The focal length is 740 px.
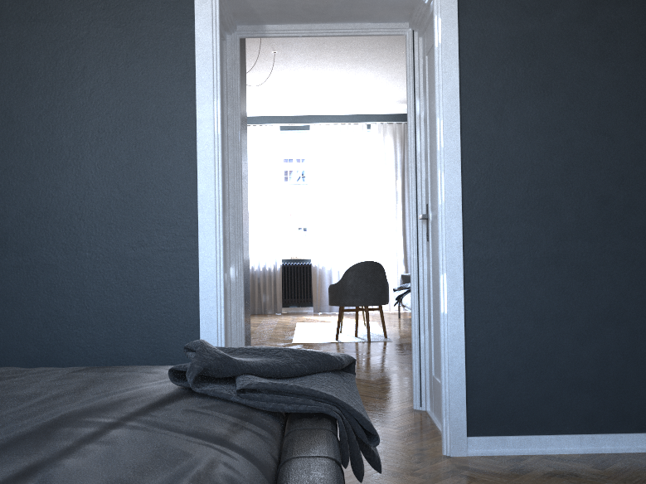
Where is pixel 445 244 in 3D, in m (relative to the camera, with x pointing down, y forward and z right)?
(0.01, 3.28, 0.55)

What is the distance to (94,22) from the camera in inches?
130

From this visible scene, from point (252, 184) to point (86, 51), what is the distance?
7460 mm

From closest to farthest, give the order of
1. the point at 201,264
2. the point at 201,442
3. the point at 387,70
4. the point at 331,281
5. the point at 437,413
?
the point at 201,442, the point at 201,264, the point at 437,413, the point at 387,70, the point at 331,281

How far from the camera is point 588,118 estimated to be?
3.32 metres

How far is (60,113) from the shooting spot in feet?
10.8

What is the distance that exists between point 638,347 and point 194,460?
2.69 m

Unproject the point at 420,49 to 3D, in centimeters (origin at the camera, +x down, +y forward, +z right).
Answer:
(-109, 417, 55)

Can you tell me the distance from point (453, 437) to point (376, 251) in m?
7.56

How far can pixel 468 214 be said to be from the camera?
3.31 meters

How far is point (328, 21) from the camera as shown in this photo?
418cm

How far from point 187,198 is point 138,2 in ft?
2.99

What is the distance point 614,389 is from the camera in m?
3.31

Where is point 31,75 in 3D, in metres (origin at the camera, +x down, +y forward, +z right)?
(-0.75, 3.29, -1.31)

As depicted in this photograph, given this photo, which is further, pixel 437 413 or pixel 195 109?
pixel 437 413

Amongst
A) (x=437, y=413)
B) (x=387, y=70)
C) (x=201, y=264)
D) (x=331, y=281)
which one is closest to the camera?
(x=201, y=264)

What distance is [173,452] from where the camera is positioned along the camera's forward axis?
1.20 metres

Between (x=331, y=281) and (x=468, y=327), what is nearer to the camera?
(x=468, y=327)

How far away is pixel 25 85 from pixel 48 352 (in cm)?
120

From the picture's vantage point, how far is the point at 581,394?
10.8 ft

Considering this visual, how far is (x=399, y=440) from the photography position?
11.7 ft

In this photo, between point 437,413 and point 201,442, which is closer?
point 201,442

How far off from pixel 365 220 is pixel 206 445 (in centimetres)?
954
